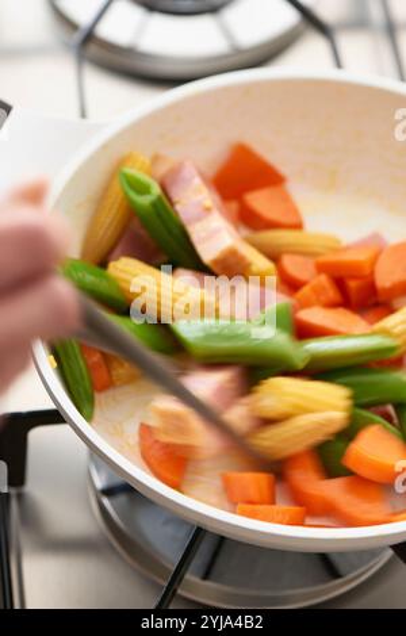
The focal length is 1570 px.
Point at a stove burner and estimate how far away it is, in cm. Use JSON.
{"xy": [217, 556], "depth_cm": 70.2}
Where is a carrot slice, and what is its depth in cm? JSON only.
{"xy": [329, 322], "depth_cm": 72.2}
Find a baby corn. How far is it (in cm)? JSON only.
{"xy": [111, 213], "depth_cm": 73.8}
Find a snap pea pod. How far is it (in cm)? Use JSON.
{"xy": [240, 344], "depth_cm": 68.0}
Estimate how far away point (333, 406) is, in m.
0.677
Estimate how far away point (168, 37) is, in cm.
83.9
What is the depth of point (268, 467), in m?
0.681
